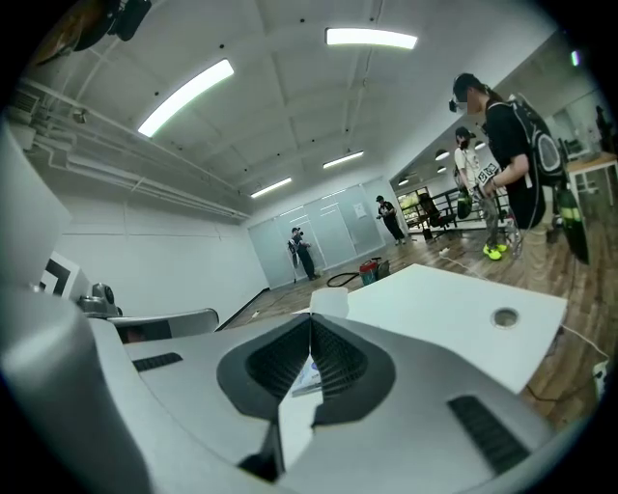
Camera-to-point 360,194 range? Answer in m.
Its depth is about 4.53m.
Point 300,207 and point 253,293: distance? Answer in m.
Best guess: 3.04m.
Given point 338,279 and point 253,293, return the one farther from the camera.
Point 253,293 is more distant.
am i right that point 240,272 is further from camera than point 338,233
No
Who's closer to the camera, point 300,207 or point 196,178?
I'd say point 196,178.
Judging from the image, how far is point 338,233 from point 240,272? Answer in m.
It comes to 3.15m.
